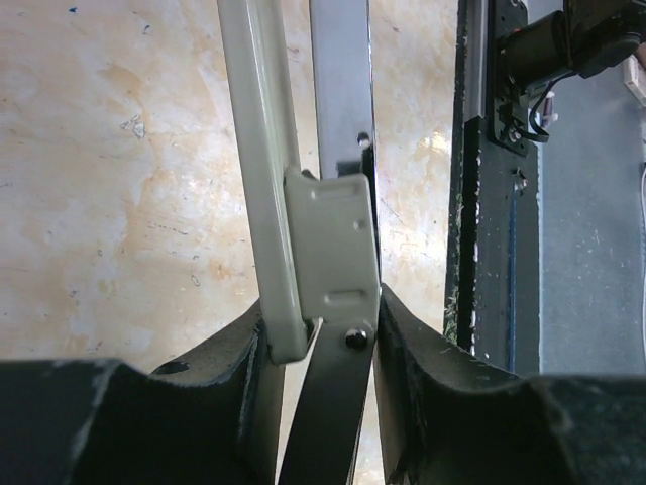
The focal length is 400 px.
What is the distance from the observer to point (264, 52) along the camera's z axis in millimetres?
90

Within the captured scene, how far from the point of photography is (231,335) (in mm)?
94

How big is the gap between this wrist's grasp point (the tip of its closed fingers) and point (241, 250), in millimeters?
103

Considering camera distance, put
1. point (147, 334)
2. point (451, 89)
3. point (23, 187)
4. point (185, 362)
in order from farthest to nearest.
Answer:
point (451, 89)
point (147, 334)
point (23, 187)
point (185, 362)

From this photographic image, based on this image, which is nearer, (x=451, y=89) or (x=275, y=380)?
(x=275, y=380)

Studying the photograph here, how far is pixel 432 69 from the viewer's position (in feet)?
1.215

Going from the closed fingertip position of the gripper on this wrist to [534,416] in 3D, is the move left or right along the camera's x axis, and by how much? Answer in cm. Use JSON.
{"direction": "right", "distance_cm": 1.7}

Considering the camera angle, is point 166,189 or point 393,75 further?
point 393,75

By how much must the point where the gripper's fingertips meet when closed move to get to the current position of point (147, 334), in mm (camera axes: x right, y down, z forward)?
(-93, 28, 51)

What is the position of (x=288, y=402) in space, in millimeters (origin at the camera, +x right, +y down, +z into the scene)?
(-25, 100, 246)

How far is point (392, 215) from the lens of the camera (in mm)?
317

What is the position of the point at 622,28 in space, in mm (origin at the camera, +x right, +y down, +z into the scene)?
(249, -181, 330)

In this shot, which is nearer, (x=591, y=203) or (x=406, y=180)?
(x=406, y=180)

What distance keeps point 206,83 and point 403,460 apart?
0.737 feet

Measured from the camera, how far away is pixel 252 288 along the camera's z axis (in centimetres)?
23.8

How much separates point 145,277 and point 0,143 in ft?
0.280

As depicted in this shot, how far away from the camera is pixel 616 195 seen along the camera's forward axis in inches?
24.21

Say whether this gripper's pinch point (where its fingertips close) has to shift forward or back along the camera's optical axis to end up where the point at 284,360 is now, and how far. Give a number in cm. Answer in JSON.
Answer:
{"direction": "back", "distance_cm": 4.9}

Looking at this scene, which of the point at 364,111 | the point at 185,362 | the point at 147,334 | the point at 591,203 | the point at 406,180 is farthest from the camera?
the point at 591,203

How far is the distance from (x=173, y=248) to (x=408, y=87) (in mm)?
247

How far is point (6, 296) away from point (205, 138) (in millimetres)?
124

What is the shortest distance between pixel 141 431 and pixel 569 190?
588 mm

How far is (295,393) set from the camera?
0.820 feet

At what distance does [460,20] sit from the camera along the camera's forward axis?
0.414m

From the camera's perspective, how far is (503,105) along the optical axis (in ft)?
1.375

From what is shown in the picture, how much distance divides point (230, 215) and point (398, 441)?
6.96 inches

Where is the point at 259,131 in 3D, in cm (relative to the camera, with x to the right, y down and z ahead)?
(-1.6, -2.5, 9.0)
